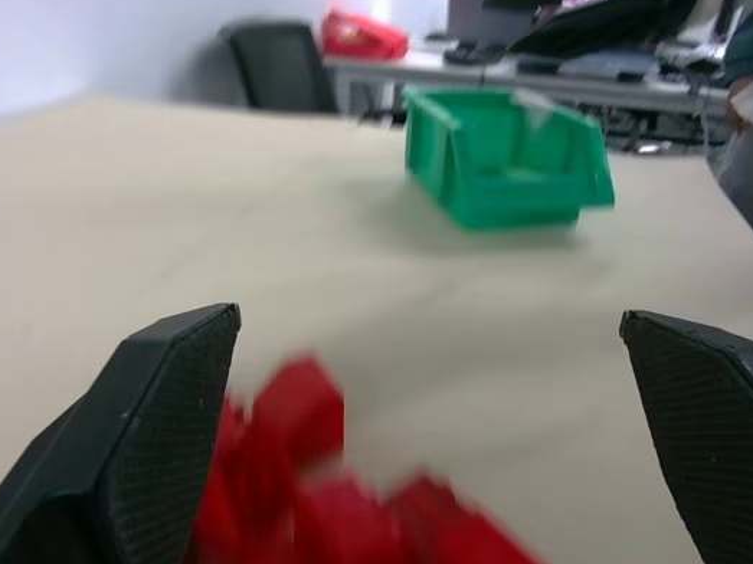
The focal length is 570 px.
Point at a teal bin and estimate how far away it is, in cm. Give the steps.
Position in the image: (504, 163)
Endpoints: (406, 160), (605, 156)
Apparent size = sqrt((605 - 406)^2 + (160 - 156)^2) = 199 px
Real size ≈ 18.6 cm
Depth = focal length * real size / apparent size = 570 * 18.6 / 199 = 53.3 cm
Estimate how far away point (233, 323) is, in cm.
10.0
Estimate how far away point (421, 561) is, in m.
0.159
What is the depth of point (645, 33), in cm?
29.2
